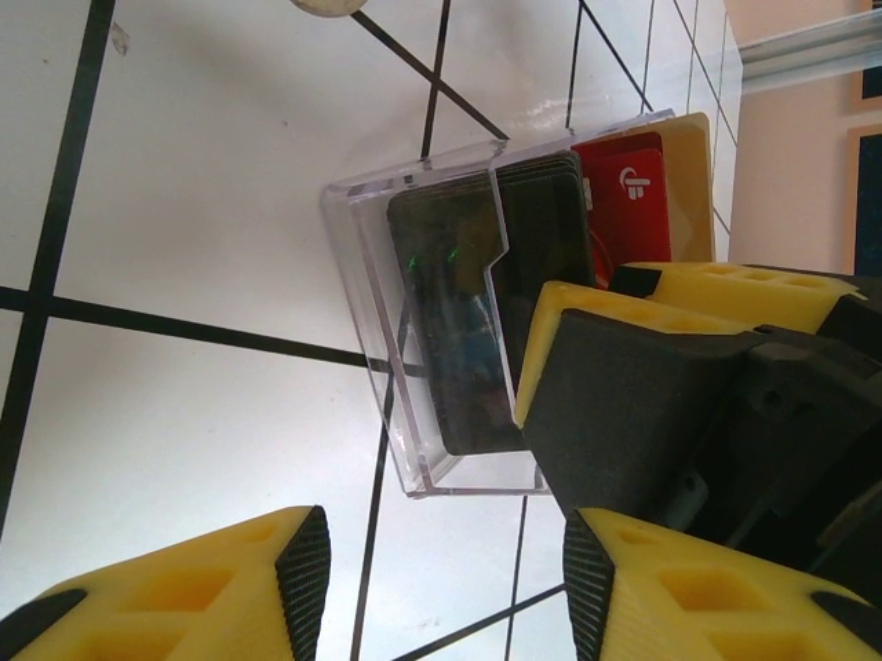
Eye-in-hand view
Question: How do I reposition the tool tip sideways and up or down so it's aimed at the thin dark credit card at column 448, row 241, in mm? A rough figure will do.
Answer: 1mm right, then 27mm up.

